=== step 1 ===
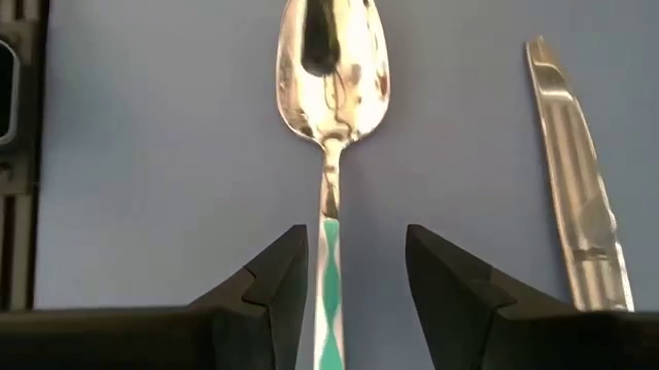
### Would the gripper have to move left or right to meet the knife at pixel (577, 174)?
Right.

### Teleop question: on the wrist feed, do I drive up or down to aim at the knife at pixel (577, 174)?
Up.

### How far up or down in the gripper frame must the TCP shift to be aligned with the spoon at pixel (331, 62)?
5.5 cm up.

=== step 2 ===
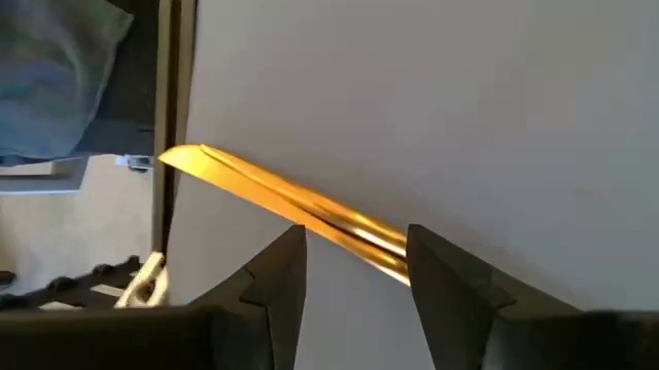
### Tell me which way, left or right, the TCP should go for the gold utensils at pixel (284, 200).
Left.

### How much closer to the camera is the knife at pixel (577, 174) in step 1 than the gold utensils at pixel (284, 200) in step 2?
2.9 cm.

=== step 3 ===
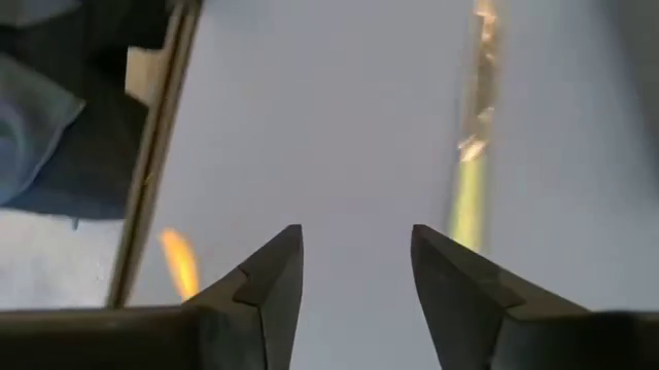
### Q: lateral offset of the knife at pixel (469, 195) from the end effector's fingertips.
8.1 cm to the right.

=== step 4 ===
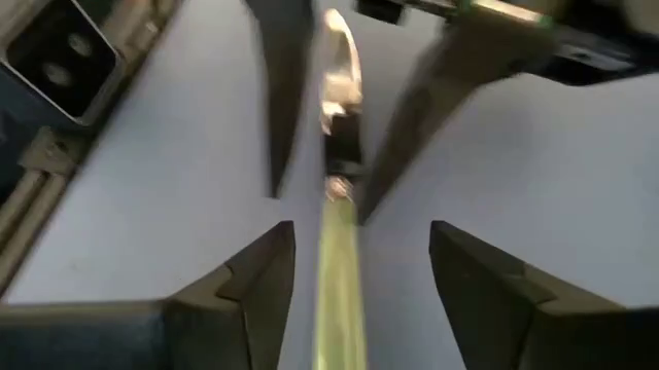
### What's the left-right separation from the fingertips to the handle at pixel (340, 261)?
0.6 cm to the left.

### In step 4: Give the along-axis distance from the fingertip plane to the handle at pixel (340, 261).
1.4 cm.

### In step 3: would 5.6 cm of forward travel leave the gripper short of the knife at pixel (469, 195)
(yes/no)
Yes.

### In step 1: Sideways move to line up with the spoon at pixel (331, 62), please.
1.0 cm to the left.

